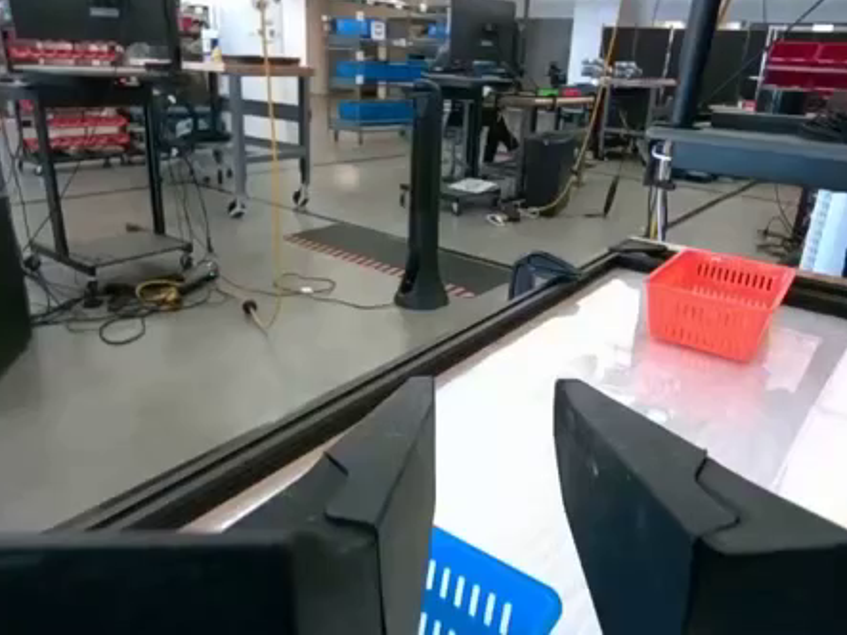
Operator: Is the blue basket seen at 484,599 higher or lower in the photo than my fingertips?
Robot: lower
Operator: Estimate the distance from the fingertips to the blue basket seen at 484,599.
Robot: about 6 in
